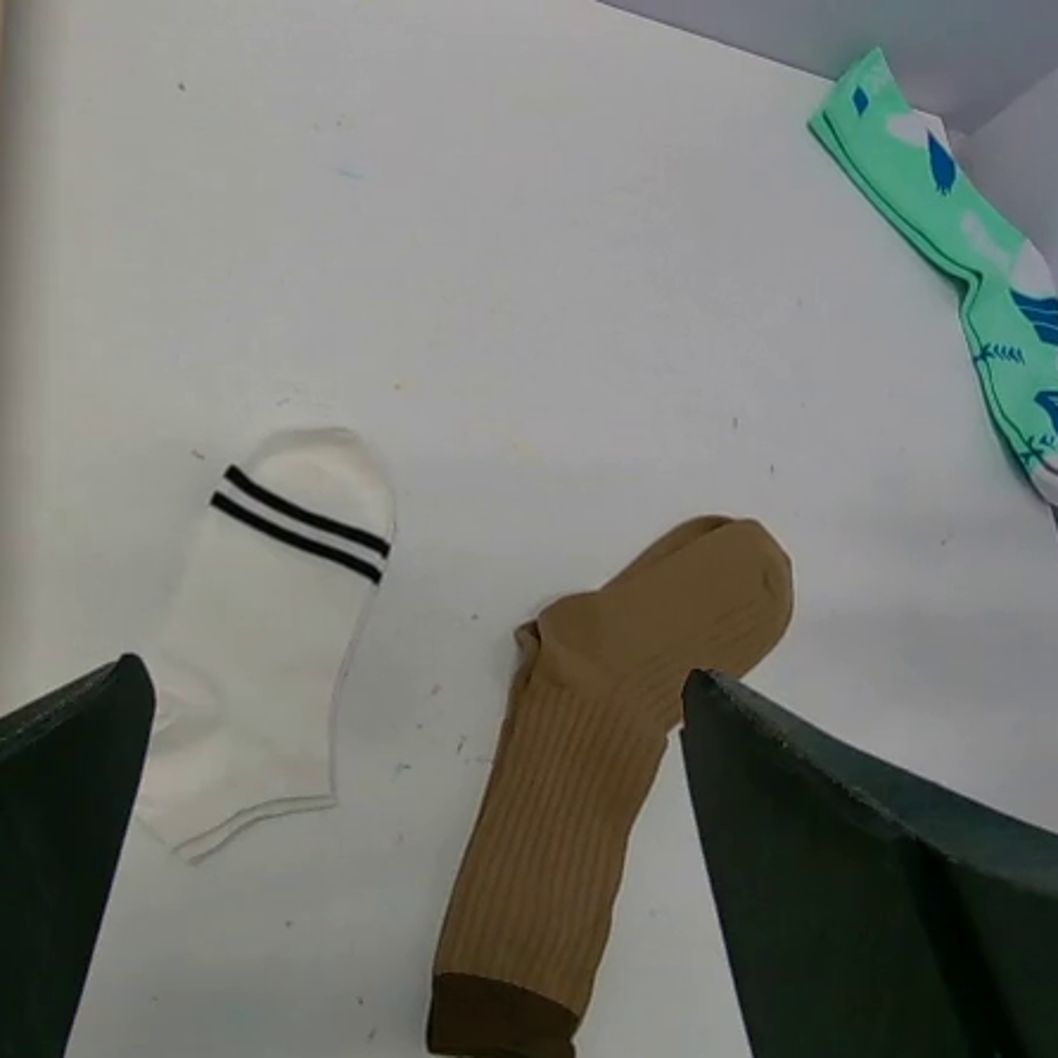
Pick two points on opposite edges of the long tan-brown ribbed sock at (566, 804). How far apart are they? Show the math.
Physical size ≈ 30.1 cm
Edges: (446, 1054), (705, 518)
Size in pixels = √((705 − 446)² + (1054 − 518)²) = 595 px
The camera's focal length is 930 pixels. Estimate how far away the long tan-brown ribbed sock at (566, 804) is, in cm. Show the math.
Distance = focal length × physical size / size in pixels = 930 × 30.1 / 595 = 47.0 cm
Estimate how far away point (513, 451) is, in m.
0.476
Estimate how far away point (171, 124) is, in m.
0.443
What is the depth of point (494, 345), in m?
0.490
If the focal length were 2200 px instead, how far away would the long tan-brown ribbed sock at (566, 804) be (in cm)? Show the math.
Distance = focal length × physical size / size in pixels = 2200 × 30.1 / 595 = 111.3 cm
